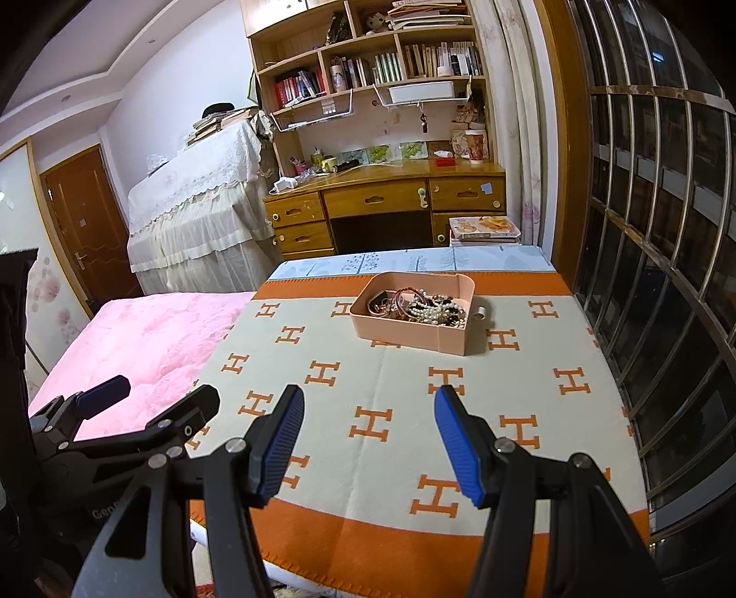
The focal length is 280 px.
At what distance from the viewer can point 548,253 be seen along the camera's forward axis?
1.000 metres

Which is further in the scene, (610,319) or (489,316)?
(610,319)

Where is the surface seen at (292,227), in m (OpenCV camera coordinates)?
(-0.403, -0.470, 1.387)

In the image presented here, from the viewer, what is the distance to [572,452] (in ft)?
0.726

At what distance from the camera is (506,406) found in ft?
0.966

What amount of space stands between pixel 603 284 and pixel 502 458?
3.127 feet

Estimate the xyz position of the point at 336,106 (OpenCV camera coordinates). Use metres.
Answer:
(-0.198, -1.279, 1.348)

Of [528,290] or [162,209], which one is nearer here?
[528,290]

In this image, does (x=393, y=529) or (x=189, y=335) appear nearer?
(x=393, y=529)

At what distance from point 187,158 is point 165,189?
0.304 m

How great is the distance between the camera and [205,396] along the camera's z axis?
0.427ft

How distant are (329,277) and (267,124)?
1213mm

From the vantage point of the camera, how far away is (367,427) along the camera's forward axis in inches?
12.39

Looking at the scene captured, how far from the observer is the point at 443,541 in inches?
7.60

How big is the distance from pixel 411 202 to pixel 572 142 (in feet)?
2.418

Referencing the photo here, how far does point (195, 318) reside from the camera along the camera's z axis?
0.862 metres

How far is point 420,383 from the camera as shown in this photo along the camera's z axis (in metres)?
0.350
